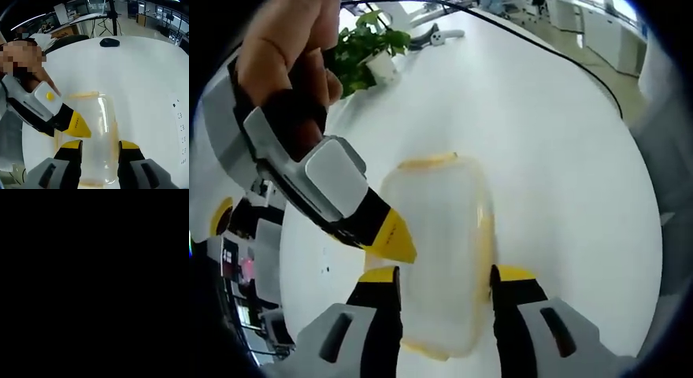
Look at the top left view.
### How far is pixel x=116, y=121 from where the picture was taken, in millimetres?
I'd say 194 mm.

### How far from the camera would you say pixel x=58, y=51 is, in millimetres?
Roughly 458 mm.

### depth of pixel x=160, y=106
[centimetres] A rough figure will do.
That's 18 cm.

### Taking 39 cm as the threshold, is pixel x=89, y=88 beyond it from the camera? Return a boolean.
false

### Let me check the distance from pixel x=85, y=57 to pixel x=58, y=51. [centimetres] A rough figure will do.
I get 26 cm.

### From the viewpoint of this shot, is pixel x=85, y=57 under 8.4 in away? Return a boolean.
false

